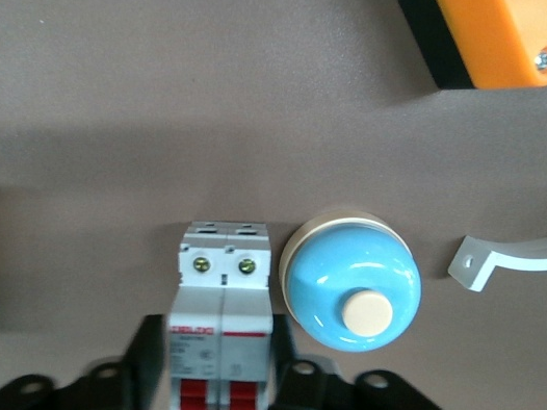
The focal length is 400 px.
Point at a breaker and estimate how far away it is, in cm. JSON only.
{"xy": [220, 319], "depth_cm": 14.0}
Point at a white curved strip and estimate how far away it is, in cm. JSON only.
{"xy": [477, 257], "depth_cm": 18.3}
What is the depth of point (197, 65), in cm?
18.1
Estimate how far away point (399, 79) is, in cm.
18.0
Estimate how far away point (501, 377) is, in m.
0.21
